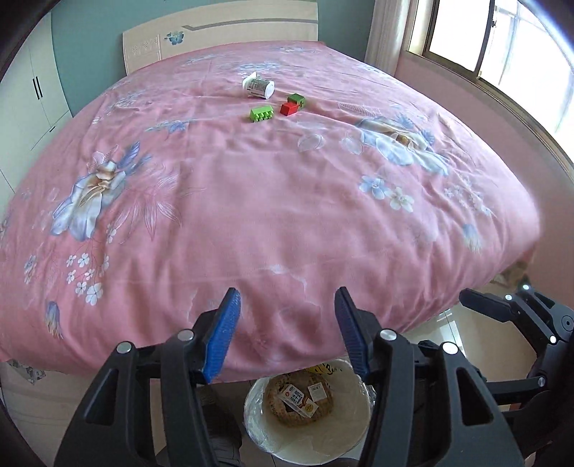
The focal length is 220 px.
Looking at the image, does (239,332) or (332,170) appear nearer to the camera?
(239,332)

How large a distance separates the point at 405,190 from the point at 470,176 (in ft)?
0.776

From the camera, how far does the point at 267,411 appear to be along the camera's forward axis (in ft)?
1.508

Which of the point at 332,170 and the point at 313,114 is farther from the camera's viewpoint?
the point at 313,114

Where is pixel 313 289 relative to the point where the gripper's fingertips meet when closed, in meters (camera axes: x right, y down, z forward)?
(0.023, 0.015, 0.079)

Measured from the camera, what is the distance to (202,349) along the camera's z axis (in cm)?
6.9

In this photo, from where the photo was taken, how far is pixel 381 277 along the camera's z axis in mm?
221

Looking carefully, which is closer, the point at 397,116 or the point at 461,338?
the point at 397,116

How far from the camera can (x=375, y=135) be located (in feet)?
1.189

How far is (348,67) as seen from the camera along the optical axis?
2.537ft

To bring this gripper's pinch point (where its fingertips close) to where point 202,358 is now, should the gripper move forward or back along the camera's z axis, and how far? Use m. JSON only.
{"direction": "back", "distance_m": 0.065}

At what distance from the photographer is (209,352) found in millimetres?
68

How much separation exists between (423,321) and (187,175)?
16.03 inches

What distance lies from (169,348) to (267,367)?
194 mm

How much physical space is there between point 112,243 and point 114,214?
0.053 metres

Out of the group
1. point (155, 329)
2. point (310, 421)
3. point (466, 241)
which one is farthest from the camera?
point (310, 421)

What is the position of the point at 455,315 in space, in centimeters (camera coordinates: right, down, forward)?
(72.6, 33.8, 71.8)

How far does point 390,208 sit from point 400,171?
97 millimetres

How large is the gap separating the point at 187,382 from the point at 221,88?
0.712 meters

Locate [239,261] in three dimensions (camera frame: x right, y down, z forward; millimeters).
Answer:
(-49, 23, 210)

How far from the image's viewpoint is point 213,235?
22.3cm

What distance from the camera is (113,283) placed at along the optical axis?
187 mm

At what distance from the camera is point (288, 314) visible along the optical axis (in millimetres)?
204

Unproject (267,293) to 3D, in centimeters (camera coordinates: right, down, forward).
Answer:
(-2.1, 5.2, 20.2)

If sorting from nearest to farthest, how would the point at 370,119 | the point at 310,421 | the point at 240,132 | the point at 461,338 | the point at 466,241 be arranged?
the point at 466,241 → the point at 240,132 → the point at 370,119 → the point at 310,421 → the point at 461,338

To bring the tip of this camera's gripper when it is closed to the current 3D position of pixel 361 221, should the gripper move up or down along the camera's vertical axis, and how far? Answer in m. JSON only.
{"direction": "up", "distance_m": 0.054}

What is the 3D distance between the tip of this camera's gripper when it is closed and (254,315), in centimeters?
8.6
